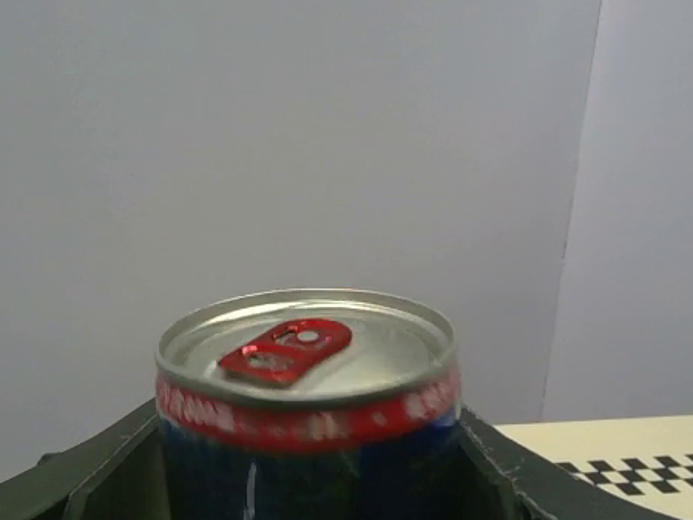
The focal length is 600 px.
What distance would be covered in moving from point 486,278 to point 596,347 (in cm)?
14.5

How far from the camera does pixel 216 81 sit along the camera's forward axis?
1.692 ft

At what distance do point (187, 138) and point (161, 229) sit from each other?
81 millimetres

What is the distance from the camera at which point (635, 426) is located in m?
0.41

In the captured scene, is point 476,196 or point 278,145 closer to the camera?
point 278,145

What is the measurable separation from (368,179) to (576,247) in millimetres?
258

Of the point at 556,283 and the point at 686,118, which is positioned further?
the point at 556,283

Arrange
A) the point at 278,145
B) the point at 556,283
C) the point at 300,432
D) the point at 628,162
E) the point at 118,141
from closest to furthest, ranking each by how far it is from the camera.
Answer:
the point at 300,432, the point at 118,141, the point at 278,145, the point at 628,162, the point at 556,283

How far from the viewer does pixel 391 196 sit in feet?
1.94

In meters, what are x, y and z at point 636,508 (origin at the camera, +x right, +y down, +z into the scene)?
(0.038, 0.033, 0.077)

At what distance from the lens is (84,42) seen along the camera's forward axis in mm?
475

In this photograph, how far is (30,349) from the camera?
19.61 inches

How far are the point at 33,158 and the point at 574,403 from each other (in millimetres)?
602

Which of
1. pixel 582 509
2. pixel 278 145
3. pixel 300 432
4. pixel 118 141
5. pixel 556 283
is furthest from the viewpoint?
pixel 556 283

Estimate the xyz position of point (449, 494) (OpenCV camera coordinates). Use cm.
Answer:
(2.0, 4.5, 11.1)

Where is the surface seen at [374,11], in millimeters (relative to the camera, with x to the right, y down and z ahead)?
(24, -221, 551)

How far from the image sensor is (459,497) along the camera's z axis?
4.22 inches

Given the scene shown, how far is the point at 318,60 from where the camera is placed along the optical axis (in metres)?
0.54

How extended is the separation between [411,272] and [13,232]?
1.187ft

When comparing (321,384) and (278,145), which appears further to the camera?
(278,145)

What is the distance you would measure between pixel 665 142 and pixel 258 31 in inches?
15.47

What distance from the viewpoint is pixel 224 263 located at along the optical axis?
0.55 metres

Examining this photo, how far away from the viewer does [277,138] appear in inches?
21.35
